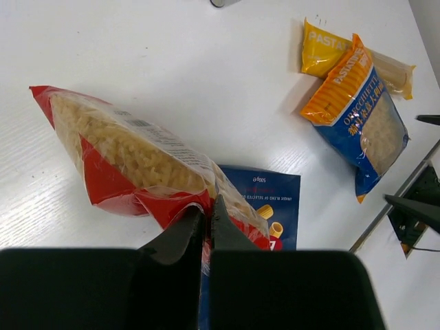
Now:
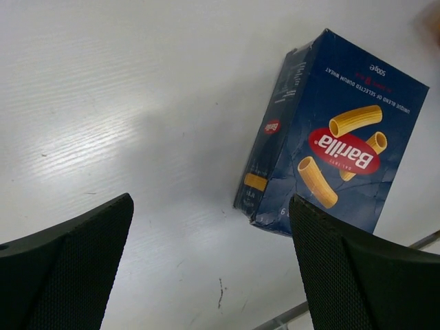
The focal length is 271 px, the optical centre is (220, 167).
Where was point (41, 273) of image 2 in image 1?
on the gripper
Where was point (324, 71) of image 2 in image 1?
hidden
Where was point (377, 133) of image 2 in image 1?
[273, 224]
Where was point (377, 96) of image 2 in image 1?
[264, 198]
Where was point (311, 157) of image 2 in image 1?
hidden
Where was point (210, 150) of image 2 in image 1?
hidden
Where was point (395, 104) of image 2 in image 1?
[279, 198]
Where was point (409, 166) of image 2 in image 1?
[312, 213]
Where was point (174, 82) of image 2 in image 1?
[104, 231]
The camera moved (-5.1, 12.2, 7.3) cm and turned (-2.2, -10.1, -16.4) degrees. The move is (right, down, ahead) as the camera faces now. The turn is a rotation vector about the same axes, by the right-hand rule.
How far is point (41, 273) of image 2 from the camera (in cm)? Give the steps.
In image 1: it moves with the camera, so can't triangulate
Depth ~ 7.3 cm
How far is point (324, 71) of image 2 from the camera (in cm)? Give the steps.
In image 1: hidden, so can't triangulate
Depth ~ 25.3 cm
